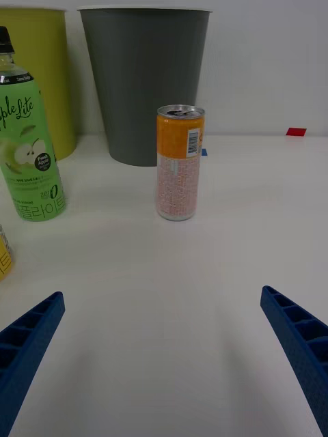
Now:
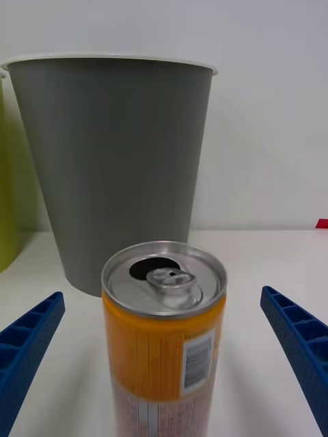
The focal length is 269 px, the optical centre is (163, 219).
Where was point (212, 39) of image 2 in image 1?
out of view
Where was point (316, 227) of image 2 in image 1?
[286, 134]
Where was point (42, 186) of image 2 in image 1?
[102, 91]
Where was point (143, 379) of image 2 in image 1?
[173, 148]
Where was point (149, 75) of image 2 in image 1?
[171, 18]
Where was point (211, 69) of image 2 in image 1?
[209, 11]
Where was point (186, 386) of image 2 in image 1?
[188, 152]
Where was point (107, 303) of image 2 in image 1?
[161, 119]
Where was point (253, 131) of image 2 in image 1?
[242, 54]
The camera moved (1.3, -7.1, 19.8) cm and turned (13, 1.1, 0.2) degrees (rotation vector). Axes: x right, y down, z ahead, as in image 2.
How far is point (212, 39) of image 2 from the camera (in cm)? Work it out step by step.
Same point in image 1: out of view, so can't triangulate
Estimated depth: about 34.1 cm
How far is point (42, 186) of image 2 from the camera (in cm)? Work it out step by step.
Same point in image 1: (102, 91)
Lens distortion: small
Without the rotation = (102, 91) rotated by (-13, -1.1, -0.2) degrees = (101, 159)
Disparity in x = 101 - 42 = 59 px
Pixels from centre = 101 - 163 = -62 px
Depth = (focal length * move right - pixels from centre * move ahead) / disparity = (269 * 1.3 - (-62) * 19.8) / 59 = (349.7 - (-1227.6)) / 59 = 1577.3 / 59 = 26.7 cm
